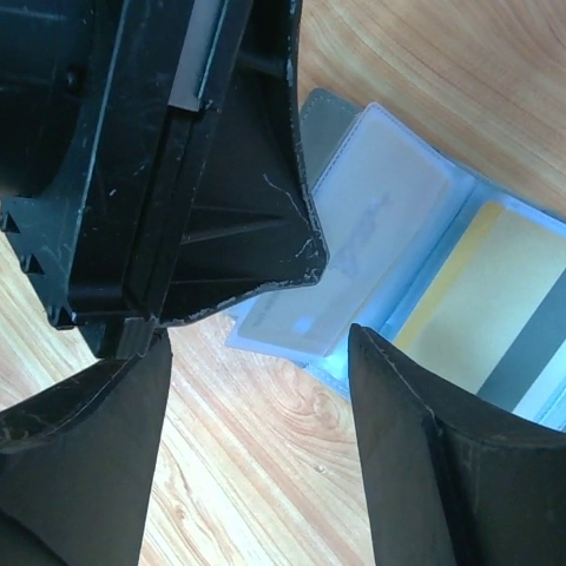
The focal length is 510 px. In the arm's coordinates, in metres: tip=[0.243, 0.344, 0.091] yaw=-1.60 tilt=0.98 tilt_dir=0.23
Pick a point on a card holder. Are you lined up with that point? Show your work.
Card holder: pixel (543, 317)
Going straight down, the gripper lands at: (297, 331)
Offset right in the picture: about 0.090 m
Offset up in the picture: about 0.005 m
Picture right, in the arm's axes = (cos(yaw), sin(yaw)) = (cos(-1.60), sin(-1.60)) = (-0.029, -1.000)
Picture up, in the arm's axes = (-sin(yaw), cos(yaw)) = (1.000, -0.029)
Move = offset right * picture right + offset up * picture up = 0.090 * (-0.029, -1.000) + 0.005 * (1.000, -0.029) = (0.002, -0.090) m
New position = tip + move = (0.243, 0.344) + (0.002, -0.090) = (0.245, 0.254) m
Distance to move = sqrt(0.002^2 + (-0.090)^2) = 0.090 m
Lined up (within 0.02 m)? 0.090 >= 0.02, so no
